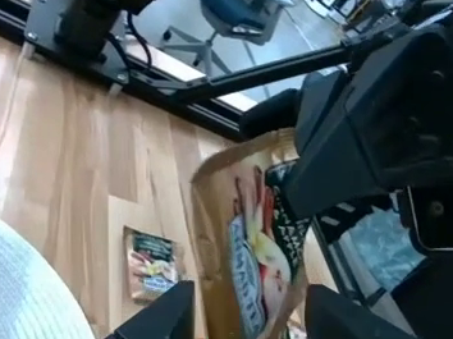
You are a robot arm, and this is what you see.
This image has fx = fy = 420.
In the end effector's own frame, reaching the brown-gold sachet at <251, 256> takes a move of 0 mm left, 0 mm up and 32 mm forward.
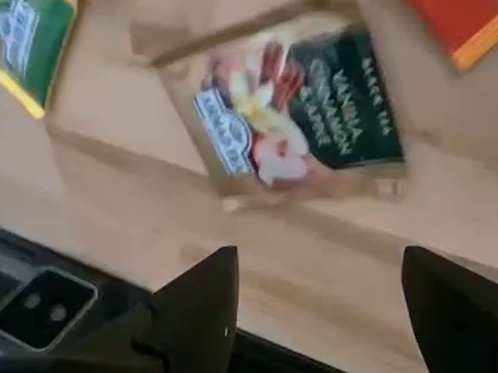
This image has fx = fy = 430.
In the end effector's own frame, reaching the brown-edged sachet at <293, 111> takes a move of 8 mm left, 30 mm up and 47 mm forward.
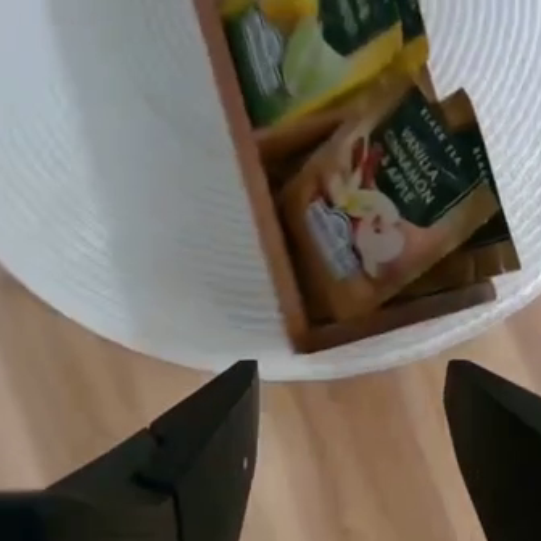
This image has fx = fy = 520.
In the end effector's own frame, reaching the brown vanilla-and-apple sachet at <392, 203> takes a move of 17 mm right, 20 mm up and 85 mm forward.
